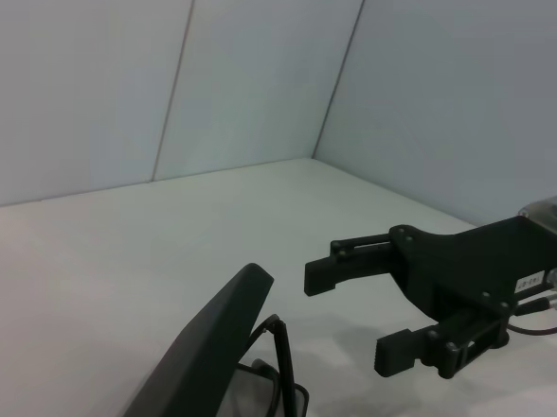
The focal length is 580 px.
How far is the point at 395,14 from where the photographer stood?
840 mm

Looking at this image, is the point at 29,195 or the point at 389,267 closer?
the point at 389,267

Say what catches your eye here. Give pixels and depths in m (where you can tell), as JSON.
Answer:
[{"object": "lid", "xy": [206, 356], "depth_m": 0.216}, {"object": "glasses", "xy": [278, 393]}]

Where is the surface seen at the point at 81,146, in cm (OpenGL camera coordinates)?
(-16.9, 5.4, -49.4)

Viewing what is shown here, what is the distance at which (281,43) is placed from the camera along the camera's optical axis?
70.8 centimetres

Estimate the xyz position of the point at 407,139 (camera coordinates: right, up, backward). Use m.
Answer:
(0.192, 0.103, -0.864)

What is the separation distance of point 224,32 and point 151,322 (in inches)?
13.58

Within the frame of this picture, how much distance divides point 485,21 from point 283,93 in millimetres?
289

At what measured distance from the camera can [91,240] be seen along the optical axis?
44.8 cm

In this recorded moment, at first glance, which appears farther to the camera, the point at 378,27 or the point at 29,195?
the point at 378,27

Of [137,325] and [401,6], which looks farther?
[401,6]

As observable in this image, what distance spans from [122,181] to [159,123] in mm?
68

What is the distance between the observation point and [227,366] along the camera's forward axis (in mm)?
220

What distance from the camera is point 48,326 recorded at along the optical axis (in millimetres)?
338

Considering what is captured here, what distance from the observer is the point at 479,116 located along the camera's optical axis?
813mm

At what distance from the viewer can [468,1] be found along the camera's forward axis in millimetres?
793

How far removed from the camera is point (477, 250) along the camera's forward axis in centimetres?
30.5

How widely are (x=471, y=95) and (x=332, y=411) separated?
59.4 centimetres
